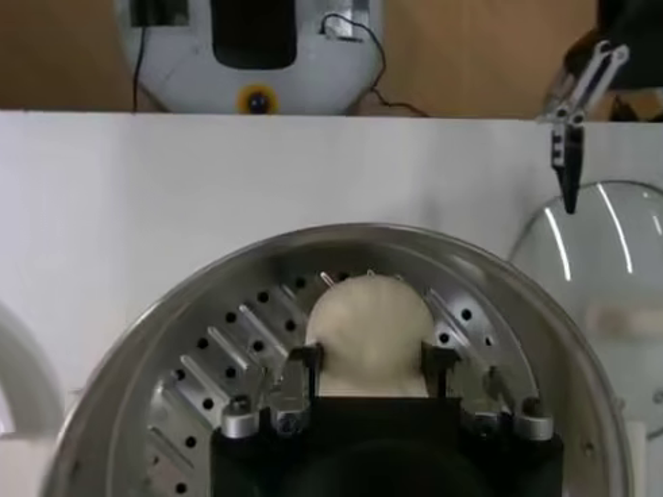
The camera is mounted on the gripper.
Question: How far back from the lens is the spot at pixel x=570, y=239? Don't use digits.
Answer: Forty-six centimetres

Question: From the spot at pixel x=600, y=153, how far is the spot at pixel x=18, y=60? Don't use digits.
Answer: One hundred twenty-four centimetres

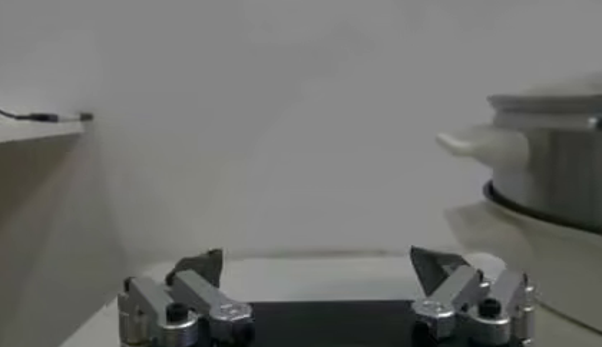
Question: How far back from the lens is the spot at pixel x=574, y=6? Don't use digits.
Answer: Sixty-one centimetres

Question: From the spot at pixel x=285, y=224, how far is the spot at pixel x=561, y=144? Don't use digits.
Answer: Forty-six centimetres

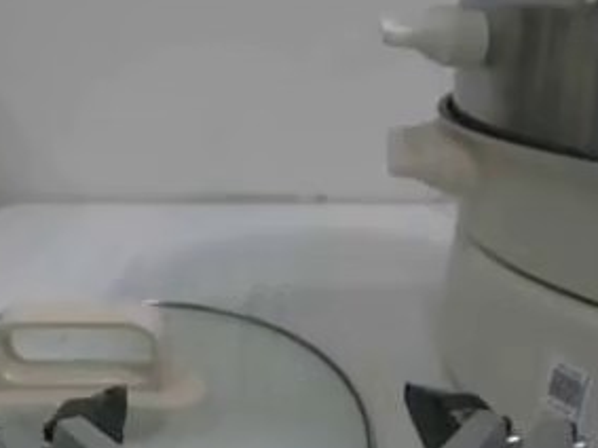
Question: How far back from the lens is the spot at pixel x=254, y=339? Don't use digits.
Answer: Forty-three centimetres

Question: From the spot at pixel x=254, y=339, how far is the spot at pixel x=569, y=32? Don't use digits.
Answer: Twenty-five centimetres

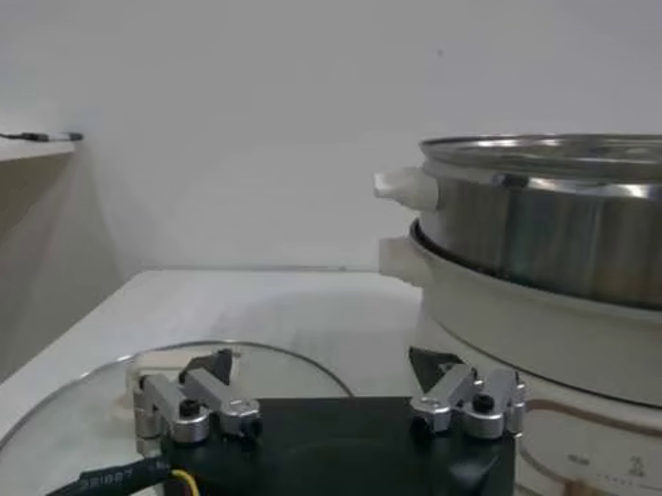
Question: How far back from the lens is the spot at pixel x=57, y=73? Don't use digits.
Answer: Sixty-four centimetres

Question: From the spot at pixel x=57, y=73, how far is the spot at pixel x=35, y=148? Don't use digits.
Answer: Fifteen centimetres

